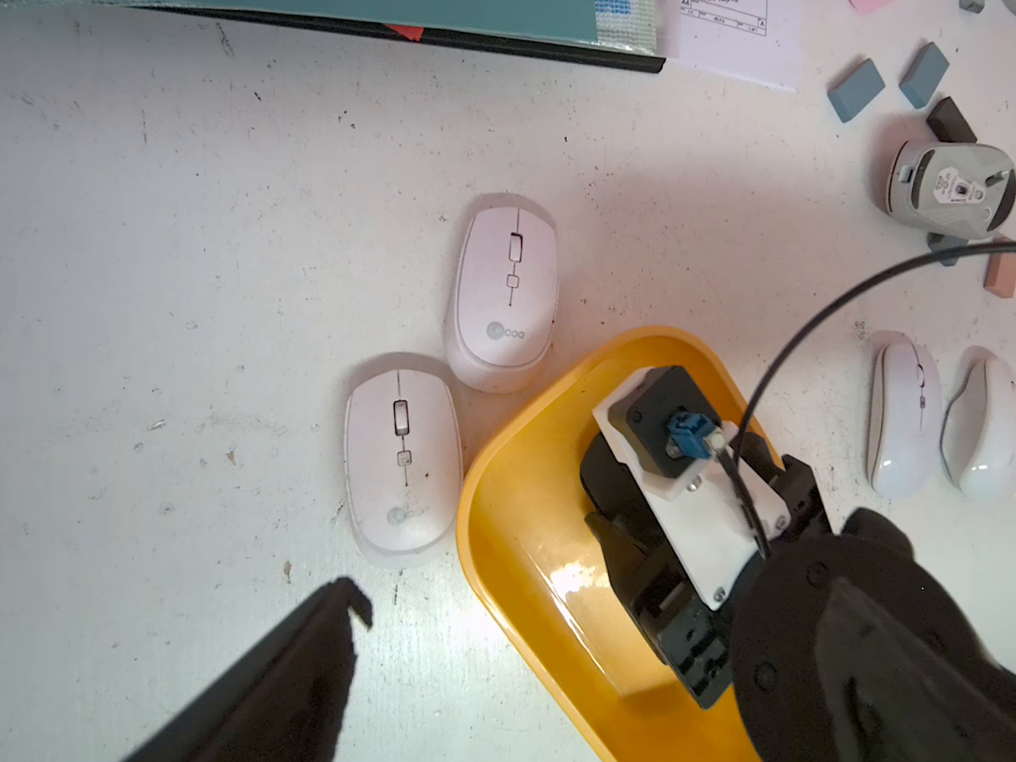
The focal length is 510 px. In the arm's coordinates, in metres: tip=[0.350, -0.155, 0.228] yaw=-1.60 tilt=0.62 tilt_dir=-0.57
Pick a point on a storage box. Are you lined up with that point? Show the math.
Storage box: pixel (507, 527)
Spot straight below the gripper: (472, 460)
Offset right in the image: about 0.028 m
Offset up in the image: about -0.050 m
Image right, in the arm's axes = (cos(yaw), sin(yaw)) = (cos(-1.60), sin(-1.60)) = (-0.029, -1.000)
Image up, in the arm's axes = (-sin(yaw), cos(yaw)) = (1.000, -0.029)
Move = offset right * image right + offset up * image up = 0.028 * (-0.029, -1.000) + (-0.050) * (1.000, -0.029) = (-0.051, -0.027) m
Target = tip + move = (0.350, -0.155) + (-0.051, -0.027) = (0.299, -0.182) m
Distance to move = sqrt((-0.051)^2 + (-0.027)^2) = 0.058 m
Lined up (within 0.02 m)? 0.058 >= 0.02, so no
